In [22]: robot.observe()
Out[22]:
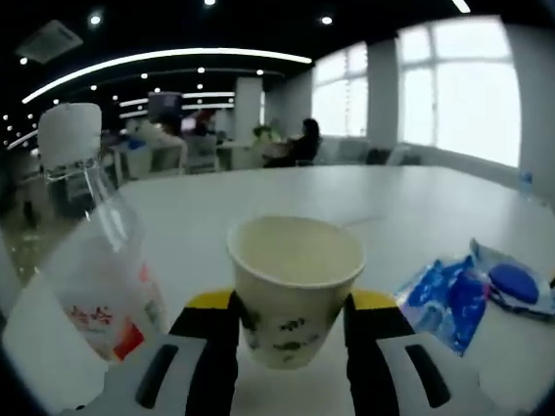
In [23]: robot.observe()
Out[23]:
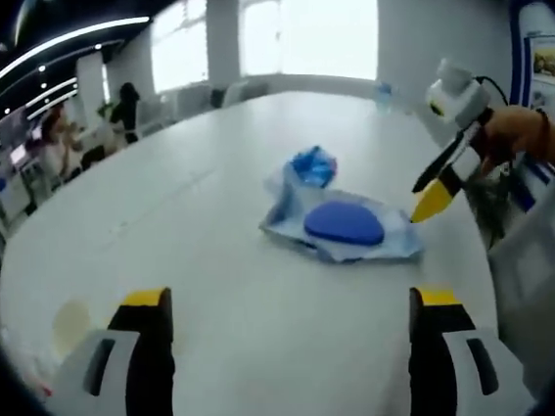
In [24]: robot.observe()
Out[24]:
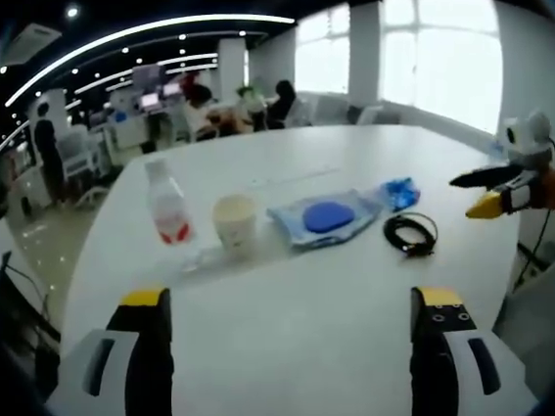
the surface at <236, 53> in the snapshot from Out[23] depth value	217 cm
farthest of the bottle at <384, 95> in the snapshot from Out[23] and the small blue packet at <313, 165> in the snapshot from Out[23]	The bottle
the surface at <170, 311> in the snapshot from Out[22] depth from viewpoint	17 cm
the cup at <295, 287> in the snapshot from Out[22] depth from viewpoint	7 cm
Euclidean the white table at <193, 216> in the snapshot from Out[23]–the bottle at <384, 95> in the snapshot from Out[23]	146 cm
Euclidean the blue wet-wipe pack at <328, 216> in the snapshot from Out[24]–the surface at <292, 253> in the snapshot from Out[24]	11 cm
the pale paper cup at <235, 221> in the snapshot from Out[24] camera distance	28 cm
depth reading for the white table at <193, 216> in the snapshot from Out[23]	31 cm
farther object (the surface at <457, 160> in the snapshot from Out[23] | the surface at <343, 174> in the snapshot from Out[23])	The surface at <343, 174> in the snapshot from Out[23]
